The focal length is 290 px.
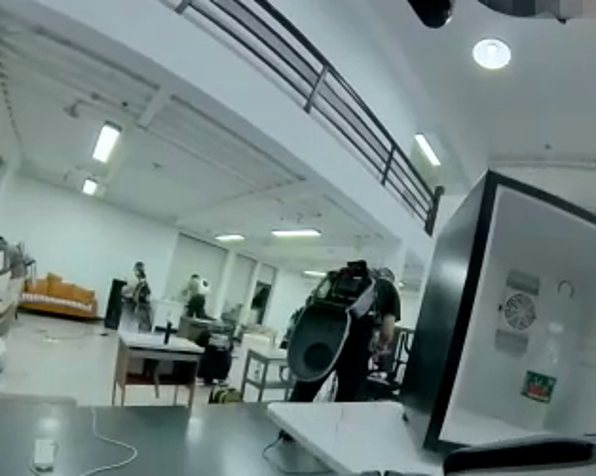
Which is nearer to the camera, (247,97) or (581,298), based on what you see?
(581,298)

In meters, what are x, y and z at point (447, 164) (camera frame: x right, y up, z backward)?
(2.699, 1.544, -5.144)

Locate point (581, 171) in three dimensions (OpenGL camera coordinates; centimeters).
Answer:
(499.8, 168.9, -391.2)

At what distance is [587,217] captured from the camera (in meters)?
0.354

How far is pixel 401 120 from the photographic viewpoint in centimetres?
419.7

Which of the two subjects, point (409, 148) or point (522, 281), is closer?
point (522, 281)

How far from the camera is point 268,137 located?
2.677m

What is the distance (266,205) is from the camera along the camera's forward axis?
4512 mm

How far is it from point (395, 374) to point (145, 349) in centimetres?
225.7

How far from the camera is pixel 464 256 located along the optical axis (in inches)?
16.18

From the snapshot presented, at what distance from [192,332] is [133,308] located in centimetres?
195.3

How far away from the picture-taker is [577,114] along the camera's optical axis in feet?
10.674

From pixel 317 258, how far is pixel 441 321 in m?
5.083

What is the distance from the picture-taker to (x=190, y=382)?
2158 mm

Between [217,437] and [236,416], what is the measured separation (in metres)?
0.441

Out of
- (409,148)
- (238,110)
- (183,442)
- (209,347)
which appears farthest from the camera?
(409,148)

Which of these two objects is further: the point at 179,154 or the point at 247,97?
the point at 179,154

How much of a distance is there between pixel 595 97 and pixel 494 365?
5077 mm

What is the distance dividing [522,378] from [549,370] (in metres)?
0.075

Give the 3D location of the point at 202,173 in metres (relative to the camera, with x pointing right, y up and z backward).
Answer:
(-1.261, 0.869, -4.038)

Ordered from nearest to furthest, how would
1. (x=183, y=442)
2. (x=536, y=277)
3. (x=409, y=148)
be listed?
(x=536, y=277), (x=183, y=442), (x=409, y=148)

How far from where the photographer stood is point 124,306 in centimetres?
514.9

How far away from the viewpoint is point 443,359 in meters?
0.354
